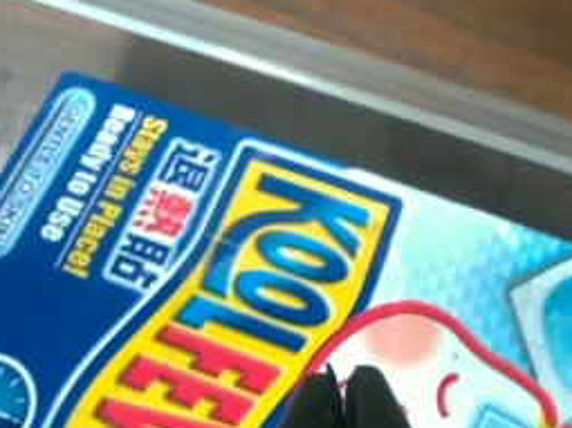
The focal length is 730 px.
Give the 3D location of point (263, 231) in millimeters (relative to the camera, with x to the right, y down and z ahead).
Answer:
(-5, 4, 165)

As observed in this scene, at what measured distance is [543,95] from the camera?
181mm

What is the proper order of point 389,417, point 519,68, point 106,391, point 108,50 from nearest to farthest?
1. point 389,417
2. point 106,391
3. point 519,68
4. point 108,50

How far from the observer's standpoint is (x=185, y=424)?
0.16 m

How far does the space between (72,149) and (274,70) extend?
56 mm

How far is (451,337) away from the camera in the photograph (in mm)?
159

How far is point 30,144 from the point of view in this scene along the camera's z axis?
0.579 feet

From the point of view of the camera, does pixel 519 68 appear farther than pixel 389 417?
Yes

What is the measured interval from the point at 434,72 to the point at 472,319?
65 mm

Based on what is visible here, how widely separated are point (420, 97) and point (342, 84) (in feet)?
0.07

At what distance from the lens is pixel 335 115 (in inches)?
7.61

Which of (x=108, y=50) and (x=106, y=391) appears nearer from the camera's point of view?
(x=106, y=391)

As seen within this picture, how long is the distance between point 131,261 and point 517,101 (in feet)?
0.34

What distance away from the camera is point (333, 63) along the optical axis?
190mm

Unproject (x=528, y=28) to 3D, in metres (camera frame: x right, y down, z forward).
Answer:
(0.062, -0.047, 0.178)

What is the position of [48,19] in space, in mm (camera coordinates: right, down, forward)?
(-65, -54, 204)

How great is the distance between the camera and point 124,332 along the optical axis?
0.16 metres

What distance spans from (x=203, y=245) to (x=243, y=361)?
0.03 metres

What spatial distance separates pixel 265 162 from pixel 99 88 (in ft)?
0.15

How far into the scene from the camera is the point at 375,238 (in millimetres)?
164

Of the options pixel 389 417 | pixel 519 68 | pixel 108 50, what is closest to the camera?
pixel 389 417

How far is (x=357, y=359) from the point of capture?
159mm
